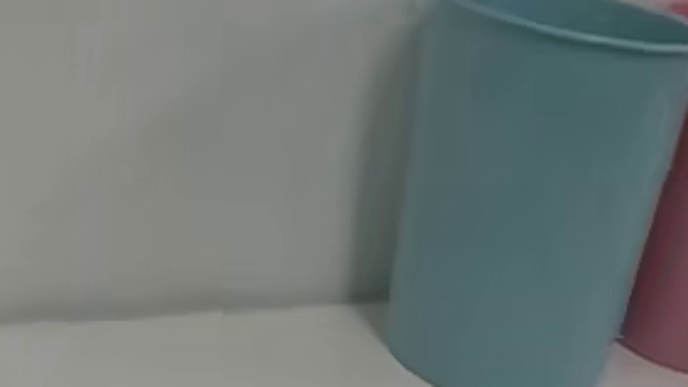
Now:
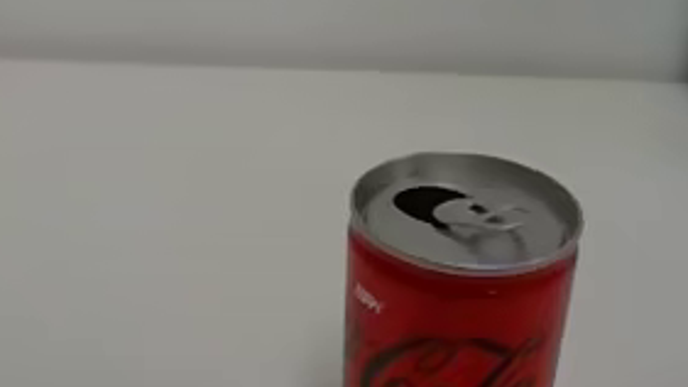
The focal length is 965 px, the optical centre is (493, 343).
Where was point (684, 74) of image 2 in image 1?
[349, 295]
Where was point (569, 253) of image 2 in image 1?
out of view
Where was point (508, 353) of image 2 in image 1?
out of view
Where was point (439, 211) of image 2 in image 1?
out of view
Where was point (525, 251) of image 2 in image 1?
out of view
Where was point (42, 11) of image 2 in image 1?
out of view
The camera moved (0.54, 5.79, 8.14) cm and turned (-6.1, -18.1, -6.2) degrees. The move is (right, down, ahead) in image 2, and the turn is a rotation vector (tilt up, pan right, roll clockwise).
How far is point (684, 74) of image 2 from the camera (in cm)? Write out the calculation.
Same point in image 1: (349, 295)
Lens distortion: small
Without the rotation = (349, 295) rotated by (6.1, 18.1, 6.2) degrees = (668, 191)
Disparity in y = 191 − 74 = 117 px
Pixels from centre = 191 − 343 = -152 px
Depth = (focal length × move down − pixels from centre × move ahead) / disparity = (965 × 5.79 − (-152) × 8.14) / 117 = (5587.35 − (-1237.28)) / 117 = 6824.63 / 117 = 58.3 cm
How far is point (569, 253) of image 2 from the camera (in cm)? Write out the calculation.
Same point in image 1: out of view, so can't triangulate
Estimated depth ≈ 20.5 cm
